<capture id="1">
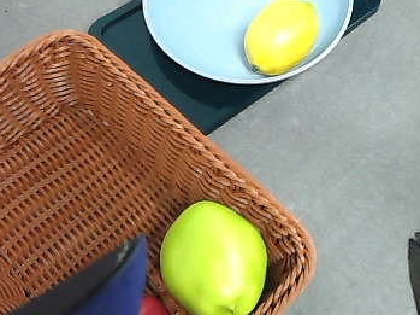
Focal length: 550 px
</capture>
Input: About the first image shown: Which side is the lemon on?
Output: Right.
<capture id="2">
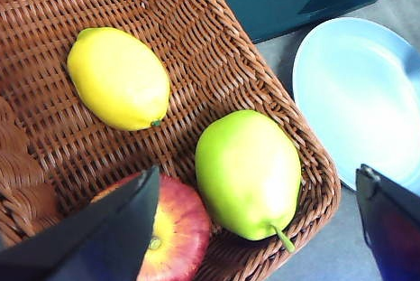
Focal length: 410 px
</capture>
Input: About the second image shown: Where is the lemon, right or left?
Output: Left.
